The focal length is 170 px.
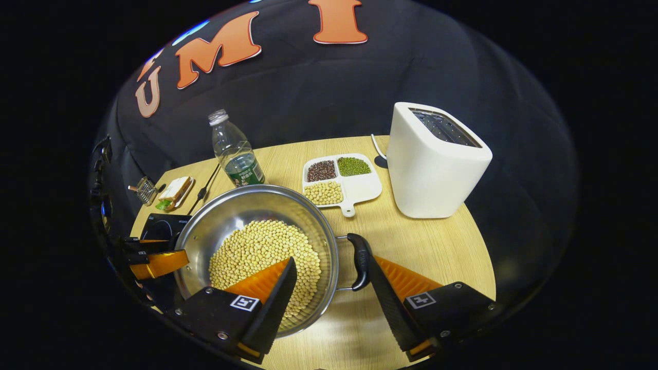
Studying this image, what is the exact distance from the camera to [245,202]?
0.786 ft

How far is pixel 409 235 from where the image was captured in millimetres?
221

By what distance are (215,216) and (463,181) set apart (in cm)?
37.5

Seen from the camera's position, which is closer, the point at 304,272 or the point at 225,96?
the point at 304,272

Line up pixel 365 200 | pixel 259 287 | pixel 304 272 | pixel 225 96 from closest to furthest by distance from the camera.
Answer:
pixel 259 287 < pixel 304 272 < pixel 365 200 < pixel 225 96

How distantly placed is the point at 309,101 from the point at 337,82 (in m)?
0.103

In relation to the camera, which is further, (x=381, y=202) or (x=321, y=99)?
(x=321, y=99)

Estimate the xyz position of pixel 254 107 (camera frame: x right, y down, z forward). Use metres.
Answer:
(-0.239, -0.294, 0.419)

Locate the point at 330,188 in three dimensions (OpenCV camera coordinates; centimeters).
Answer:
(0.1, 0.0, 29.1)

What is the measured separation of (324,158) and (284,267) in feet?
0.990

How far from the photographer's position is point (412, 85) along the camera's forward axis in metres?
0.336

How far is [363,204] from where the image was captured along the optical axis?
277 mm

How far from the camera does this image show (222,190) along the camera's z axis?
354mm

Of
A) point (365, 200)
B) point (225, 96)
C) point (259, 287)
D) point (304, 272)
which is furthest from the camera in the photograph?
point (225, 96)

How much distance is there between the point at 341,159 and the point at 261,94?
1.112 feet

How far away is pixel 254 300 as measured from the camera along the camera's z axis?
0.205 ft

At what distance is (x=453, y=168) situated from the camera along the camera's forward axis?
0.507 feet

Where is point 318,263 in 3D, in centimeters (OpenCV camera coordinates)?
(-1.4, 10.9, 19.3)

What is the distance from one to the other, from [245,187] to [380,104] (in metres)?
0.429

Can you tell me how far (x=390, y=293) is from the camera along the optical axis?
7.7cm

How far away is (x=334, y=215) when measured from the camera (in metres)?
0.266

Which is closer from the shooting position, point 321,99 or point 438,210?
point 438,210

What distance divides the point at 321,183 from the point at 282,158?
192mm
